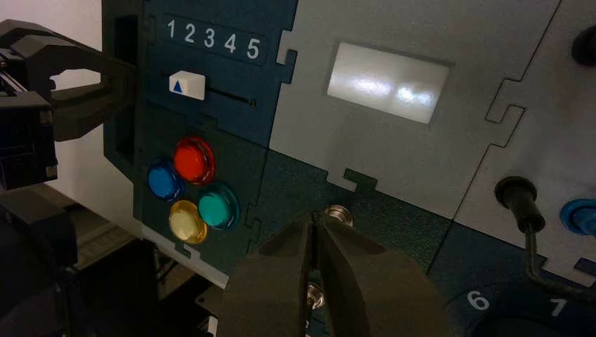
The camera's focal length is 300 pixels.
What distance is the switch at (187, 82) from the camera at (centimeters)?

17.1

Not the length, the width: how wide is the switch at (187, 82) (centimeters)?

2.0

